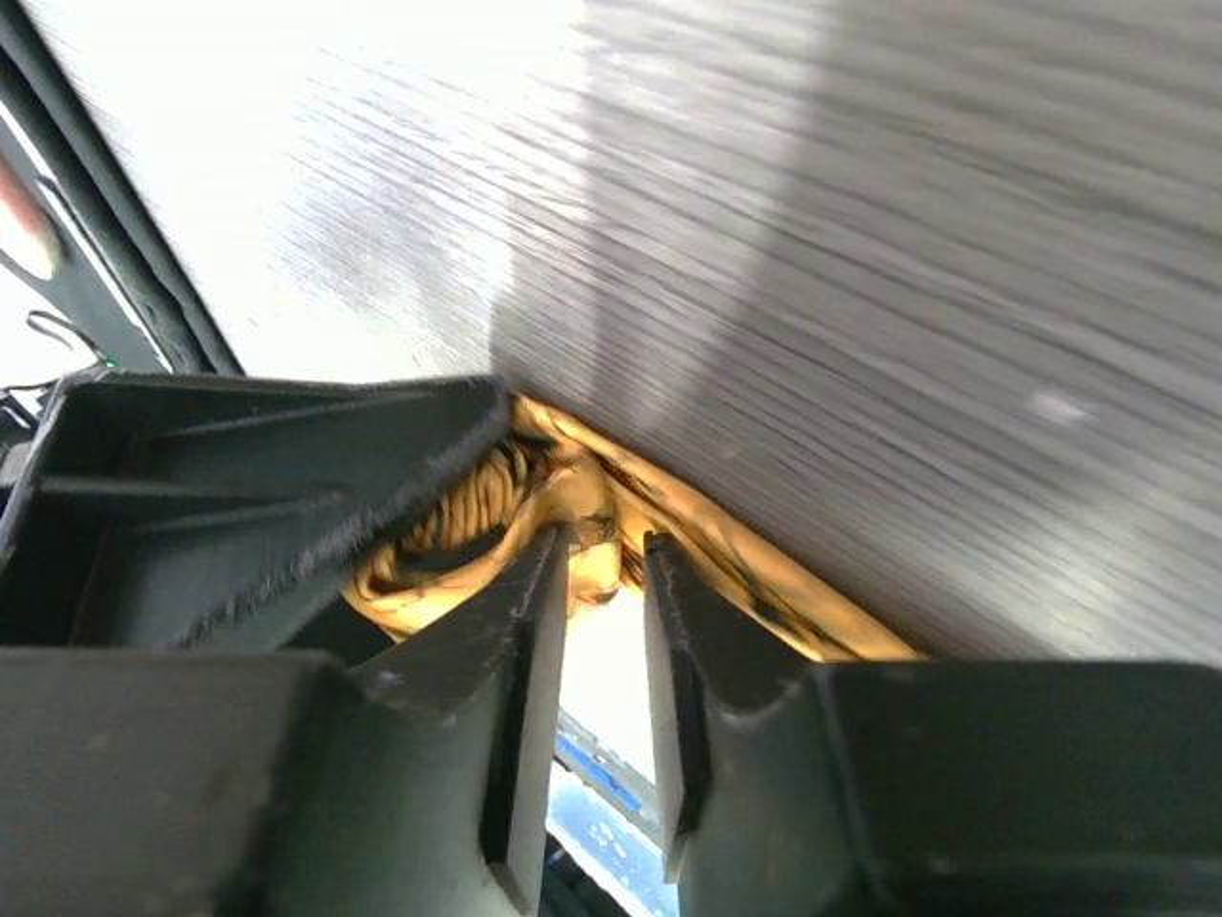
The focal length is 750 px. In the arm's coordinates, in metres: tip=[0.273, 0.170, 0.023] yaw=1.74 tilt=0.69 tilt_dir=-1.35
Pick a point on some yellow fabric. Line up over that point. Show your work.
Yellow fabric: at (558, 472)
Going straight down, the gripper lands at: (626, 520)
Gap right in the image ≈ -0.013 m
Gap up in the image ≈ 0.010 m
Image right, in the arm's axes = (cos(yaw), sin(yaw)) = (cos(1.74), sin(1.74)) = (-0.168, 0.986)
Image up, in the arm's axes = (-sin(yaw), cos(yaw)) = (-0.986, -0.168)
Move = gap right × image right + gap up × image up = -0.013 × (-0.168, 0.986) + 0.010 × (-0.986, -0.168) = (-0.008, -0.014) m
Goal = tip + move = (0.273, 0.170) + (-0.008, -0.014) = (0.265, 0.156) m
Length of the move = √((-0.008)² + (-0.014)²) = 0.016 m
Lined up to begin with (within 0.02 m)? 0.016 < 0.02, so yes
